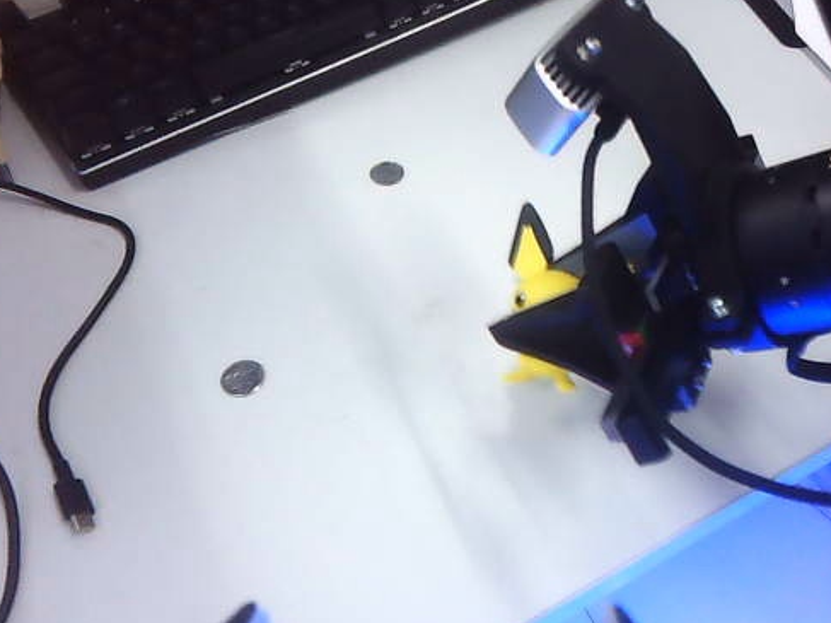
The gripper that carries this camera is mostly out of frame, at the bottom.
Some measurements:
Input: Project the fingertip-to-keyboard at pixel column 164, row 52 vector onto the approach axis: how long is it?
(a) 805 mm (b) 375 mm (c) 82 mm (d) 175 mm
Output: (b)
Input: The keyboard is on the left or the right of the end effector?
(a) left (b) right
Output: (a)
